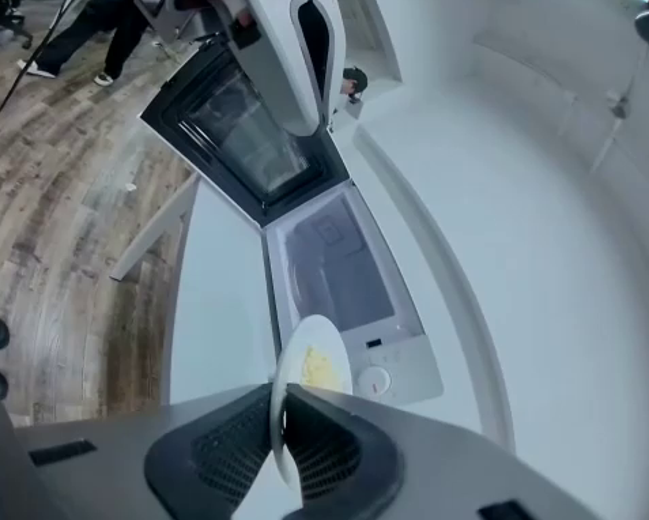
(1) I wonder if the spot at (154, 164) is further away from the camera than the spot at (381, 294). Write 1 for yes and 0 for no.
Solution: 1
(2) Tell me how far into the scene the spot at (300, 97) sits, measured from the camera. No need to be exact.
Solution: approx. 106 millimetres
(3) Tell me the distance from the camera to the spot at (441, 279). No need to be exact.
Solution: approx. 1429 millimetres
